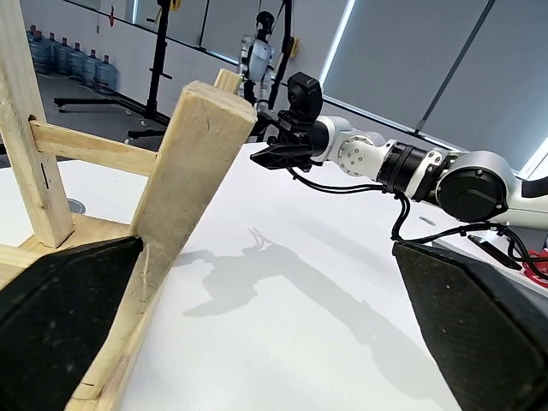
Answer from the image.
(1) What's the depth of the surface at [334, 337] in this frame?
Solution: 0.336 m
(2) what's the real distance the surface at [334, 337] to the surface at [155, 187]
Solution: 0.310 m
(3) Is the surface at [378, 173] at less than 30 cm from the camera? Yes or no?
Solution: no
